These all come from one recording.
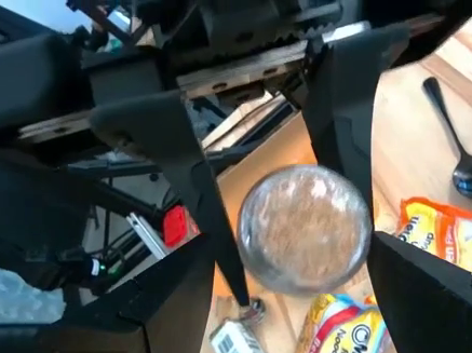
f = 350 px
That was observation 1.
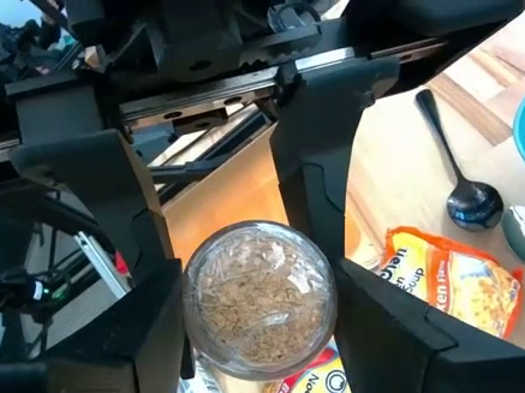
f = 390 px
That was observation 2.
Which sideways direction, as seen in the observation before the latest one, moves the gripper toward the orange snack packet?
right
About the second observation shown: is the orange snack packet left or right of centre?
right
